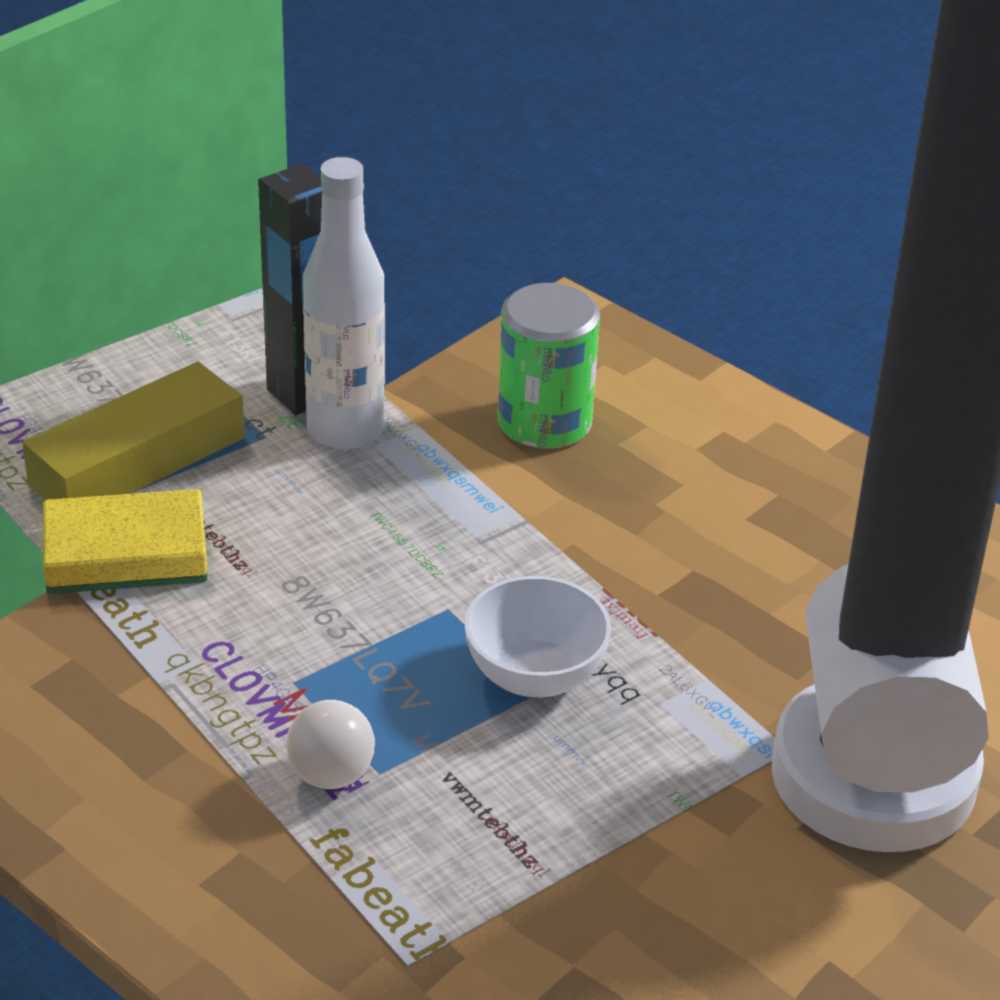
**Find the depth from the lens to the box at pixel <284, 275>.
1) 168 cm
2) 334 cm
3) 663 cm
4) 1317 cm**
1) 168 cm

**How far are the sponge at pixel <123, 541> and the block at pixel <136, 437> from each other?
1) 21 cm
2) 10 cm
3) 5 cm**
2) 10 cm

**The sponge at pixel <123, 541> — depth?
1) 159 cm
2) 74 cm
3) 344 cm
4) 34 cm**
1) 159 cm

